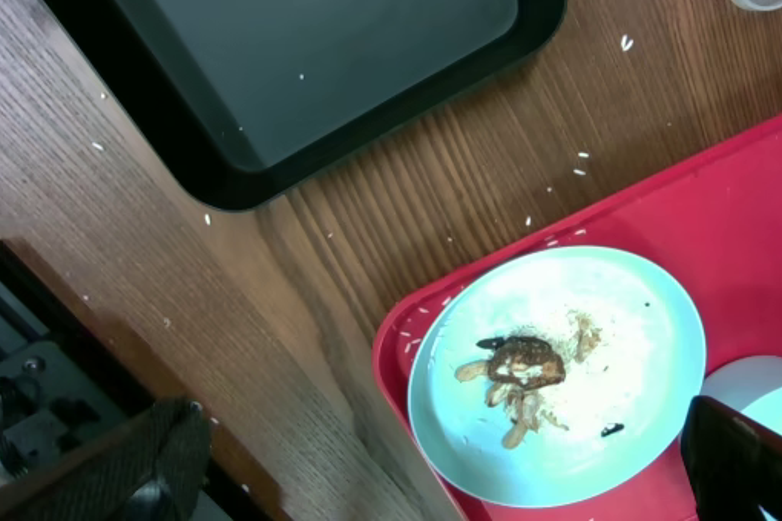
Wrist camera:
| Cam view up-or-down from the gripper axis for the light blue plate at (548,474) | down |
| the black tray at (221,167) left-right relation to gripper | left |
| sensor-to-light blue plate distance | 13.2 in |
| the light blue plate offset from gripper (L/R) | 2.7 in to the right |
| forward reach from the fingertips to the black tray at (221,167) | 6.6 in |
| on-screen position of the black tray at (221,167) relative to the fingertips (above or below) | above |
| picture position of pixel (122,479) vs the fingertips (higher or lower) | lower |
